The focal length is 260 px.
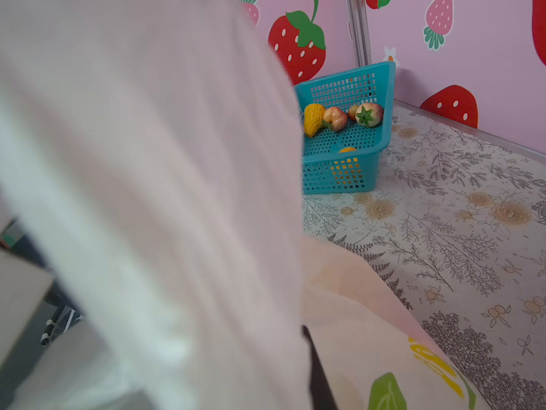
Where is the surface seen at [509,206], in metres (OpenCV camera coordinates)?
(0.333, 0.001, 0.344)

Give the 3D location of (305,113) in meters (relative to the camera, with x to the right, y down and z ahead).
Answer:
(0.089, -0.231, 0.680)

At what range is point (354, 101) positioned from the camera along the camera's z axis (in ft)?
2.16

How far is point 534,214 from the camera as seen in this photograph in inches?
12.71

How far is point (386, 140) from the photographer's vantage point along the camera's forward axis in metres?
0.38

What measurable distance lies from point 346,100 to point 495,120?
0.33m

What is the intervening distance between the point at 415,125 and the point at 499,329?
41.8cm

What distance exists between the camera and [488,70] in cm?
42.6

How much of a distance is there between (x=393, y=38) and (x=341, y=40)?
0.486 feet

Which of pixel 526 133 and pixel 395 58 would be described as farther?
pixel 395 58

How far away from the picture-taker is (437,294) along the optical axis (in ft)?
1.01

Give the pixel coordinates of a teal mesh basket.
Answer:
[344,173]

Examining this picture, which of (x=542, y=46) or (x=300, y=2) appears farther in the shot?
(x=300, y=2)

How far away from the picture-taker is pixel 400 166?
48.2cm

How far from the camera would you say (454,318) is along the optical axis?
28.3 centimetres

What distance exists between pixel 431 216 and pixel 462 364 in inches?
7.58

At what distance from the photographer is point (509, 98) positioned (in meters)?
0.41

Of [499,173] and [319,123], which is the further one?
[319,123]
